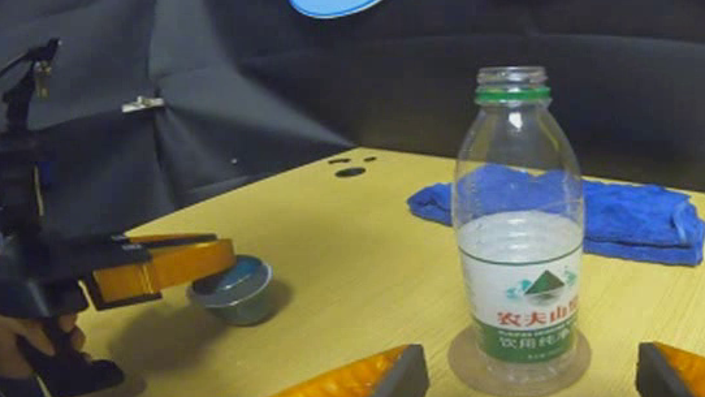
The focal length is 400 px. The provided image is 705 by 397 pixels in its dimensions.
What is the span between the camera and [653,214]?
0.308 m

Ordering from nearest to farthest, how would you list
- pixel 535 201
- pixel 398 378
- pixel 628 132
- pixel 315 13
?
pixel 398 378 → pixel 535 201 → pixel 628 132 → pixel 315 13

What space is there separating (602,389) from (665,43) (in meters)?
0.409

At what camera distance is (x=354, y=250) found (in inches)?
16.78

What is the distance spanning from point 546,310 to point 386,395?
0.112m

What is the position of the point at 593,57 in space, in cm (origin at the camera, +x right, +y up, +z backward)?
(26.7, 20.1, -37.8)

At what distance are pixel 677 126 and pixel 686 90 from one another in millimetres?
60

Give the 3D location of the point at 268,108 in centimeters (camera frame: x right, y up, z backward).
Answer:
(-18.9, 20.0, -76.5)

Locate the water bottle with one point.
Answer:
(519, 232)

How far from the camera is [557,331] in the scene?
182 mm

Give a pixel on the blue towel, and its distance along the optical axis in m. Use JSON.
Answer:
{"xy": [627, 219], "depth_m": 0.313}

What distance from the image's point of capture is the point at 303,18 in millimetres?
631

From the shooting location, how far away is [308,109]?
29.17 inches

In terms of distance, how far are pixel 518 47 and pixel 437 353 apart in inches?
16.71

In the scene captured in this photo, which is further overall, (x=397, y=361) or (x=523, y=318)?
(x=523, y=318)

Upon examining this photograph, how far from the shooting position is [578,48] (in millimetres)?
387

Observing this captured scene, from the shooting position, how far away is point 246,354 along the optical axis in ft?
0.966

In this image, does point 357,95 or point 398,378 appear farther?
point 357,95

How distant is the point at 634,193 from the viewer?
358 millimetres
